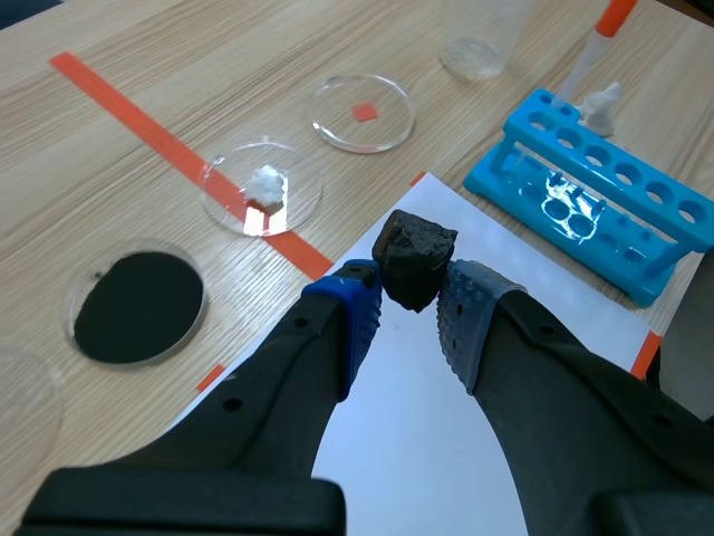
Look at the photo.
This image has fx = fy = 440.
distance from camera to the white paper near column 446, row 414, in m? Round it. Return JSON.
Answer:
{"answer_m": 0.27}
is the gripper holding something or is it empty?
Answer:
holding something
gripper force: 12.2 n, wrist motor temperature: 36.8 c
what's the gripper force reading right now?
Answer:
the gripper force is 12.2 n.
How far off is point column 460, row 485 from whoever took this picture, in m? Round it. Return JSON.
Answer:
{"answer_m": 0.25}
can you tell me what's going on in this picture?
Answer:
a gripper is holding a dark rocky chunk above a sheet of white paper on a wooden table, with clear round dishes and a blue test tube rack around it.
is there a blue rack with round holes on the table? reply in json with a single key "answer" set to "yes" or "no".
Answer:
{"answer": "yes"}
